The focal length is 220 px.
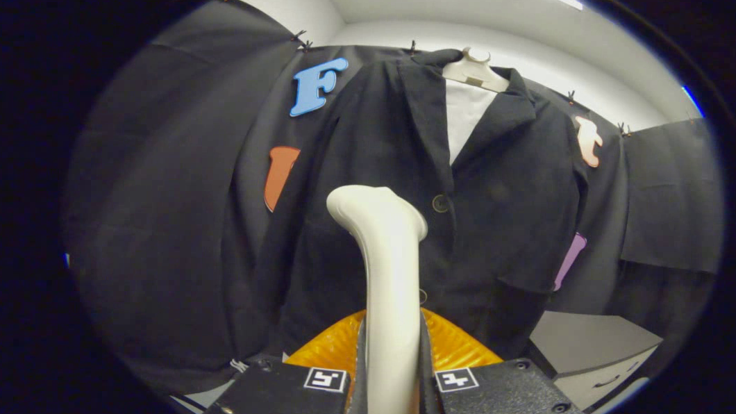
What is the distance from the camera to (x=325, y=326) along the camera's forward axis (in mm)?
231

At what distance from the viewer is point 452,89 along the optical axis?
0.28 metres

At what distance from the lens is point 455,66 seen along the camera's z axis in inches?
11.78

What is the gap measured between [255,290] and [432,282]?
257 millimetres

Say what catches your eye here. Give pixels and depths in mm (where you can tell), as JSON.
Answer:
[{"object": "hanger", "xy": [476, 72]}, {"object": "steamer", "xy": [387, 295], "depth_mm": 111}, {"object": "dark jacket", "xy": [378, 177], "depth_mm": 259}]

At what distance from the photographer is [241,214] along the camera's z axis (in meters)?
0.80

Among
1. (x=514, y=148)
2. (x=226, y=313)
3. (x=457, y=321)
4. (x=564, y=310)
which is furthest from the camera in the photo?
(x=226, y=313)

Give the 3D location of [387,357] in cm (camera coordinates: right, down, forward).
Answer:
(0.7, 8.4, 8.5)

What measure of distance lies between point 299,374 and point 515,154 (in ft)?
1.05

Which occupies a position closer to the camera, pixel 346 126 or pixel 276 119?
pixel 346 126

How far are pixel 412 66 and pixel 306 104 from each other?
0.69 meters

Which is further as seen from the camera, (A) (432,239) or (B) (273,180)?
(B) (273,180)

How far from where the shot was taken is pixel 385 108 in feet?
0.90

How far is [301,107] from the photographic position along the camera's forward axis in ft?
2.76

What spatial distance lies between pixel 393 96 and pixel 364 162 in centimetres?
12.2

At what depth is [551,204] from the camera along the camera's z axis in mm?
217

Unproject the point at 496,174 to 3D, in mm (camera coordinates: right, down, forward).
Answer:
(152, -48, 236)

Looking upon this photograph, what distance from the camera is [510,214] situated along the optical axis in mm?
226
